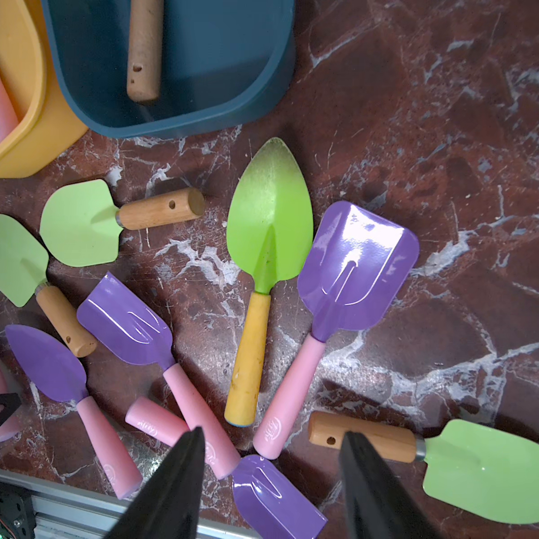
(1) With y measured upward from the image's bottom edge, is the y of the wooden handle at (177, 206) greater than the y of the light green shovel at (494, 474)?
Solution: yes
(2) If the light green shovel had been mistakenly moved to exactly where the wooden handle is, which way would it need to go back in the image, right or left?
Solution: right
(3) In which direction, leftward or rightward from the camera, would a sideways sweep of the light green shovel bring it into contact with the wooden handle?
Solution: leftward
(4) In OpenGL-style texture coordinates with v = 0 at the bottom of the image, which has the greater v, the light green shovel or the wooden handle?
Solution: the wooden handle
